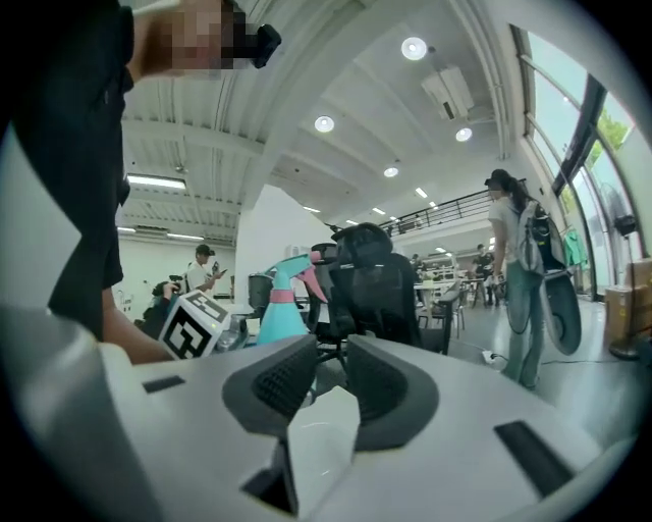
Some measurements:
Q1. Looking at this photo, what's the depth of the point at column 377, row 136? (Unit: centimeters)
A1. 355.5

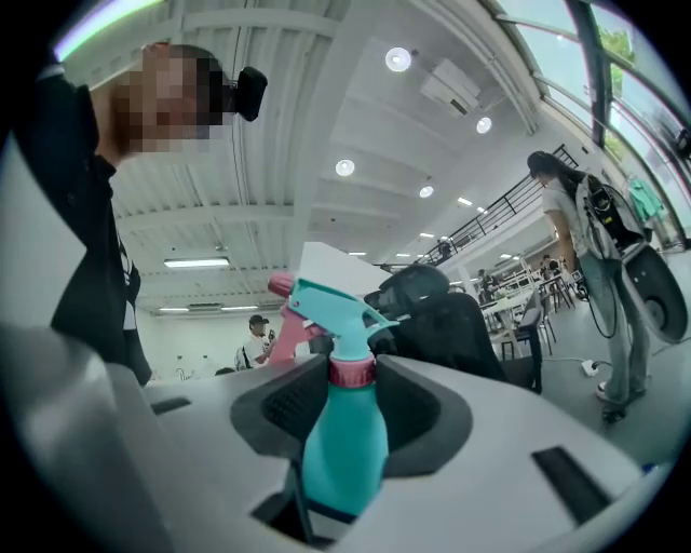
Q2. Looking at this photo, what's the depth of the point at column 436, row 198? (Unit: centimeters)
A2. 492.0

